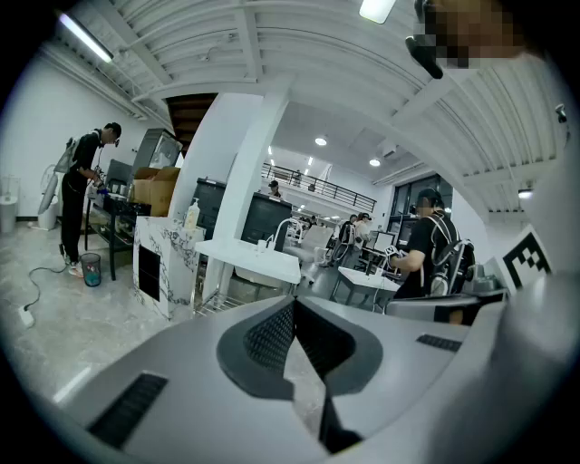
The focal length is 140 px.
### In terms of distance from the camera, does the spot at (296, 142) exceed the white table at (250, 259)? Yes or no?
yes

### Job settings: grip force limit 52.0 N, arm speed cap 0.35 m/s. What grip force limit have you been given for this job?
52.0 N

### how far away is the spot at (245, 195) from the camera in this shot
1.23 m

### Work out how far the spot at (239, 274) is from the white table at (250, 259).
0.13 m

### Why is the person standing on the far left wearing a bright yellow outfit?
The person on the far left is actually wearing dark clothes, not a bright yellow outfit.

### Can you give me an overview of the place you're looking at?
I'm looking at a bright indoor workspace with white walls, a white beamed ceiling and a railing along an upper level. Several people in dark clothes are standing at tables, some of them wearing backpacks. My gripper is in the foreground, with a sink area just beyond it.

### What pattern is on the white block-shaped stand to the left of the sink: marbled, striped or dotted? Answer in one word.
Marbled

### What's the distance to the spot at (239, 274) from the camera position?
0.87 m

